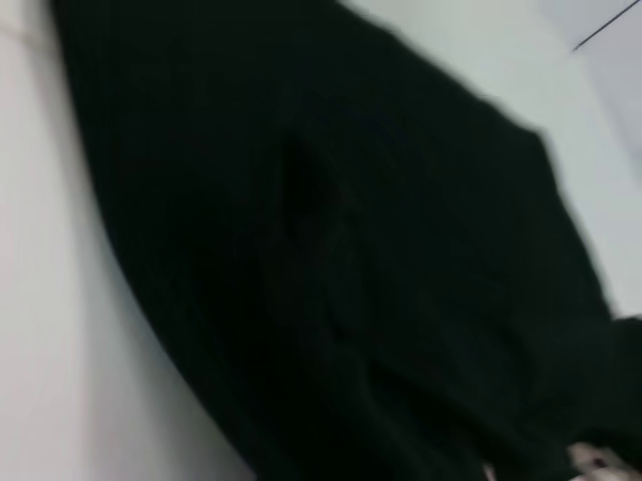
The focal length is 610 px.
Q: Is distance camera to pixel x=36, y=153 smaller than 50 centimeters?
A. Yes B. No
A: A
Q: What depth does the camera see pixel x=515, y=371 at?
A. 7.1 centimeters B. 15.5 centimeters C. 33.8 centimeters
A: C
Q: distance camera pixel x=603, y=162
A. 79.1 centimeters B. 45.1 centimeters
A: A
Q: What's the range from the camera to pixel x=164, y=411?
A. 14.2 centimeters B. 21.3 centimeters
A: B
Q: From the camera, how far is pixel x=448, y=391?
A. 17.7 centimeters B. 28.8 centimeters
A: B
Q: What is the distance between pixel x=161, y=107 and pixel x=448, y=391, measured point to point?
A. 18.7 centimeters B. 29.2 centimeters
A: A
